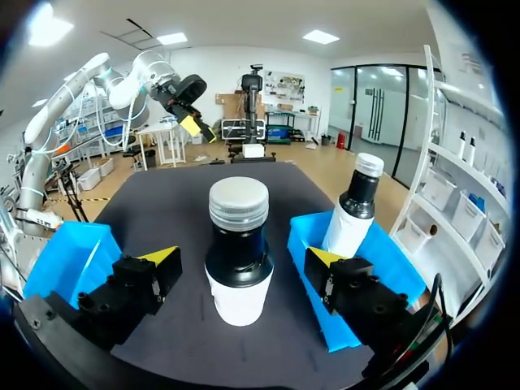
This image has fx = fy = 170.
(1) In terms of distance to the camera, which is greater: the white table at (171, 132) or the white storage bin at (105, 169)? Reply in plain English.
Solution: Between the white storage bin at (105, 169) and the white table at (171, 132), the one that lies farther from the camera is the white storage bin.
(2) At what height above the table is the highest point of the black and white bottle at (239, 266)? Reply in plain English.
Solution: The top of the black and white bottle at (239, 266) is 19.8 centimeters above the table.
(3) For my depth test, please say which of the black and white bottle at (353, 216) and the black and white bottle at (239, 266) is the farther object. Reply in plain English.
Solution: Checking the black and white bottle at (353, 216) against the black and white bottle at (239, 266), the farther from the camera turns out to be the black and white bottle at (353, 216).
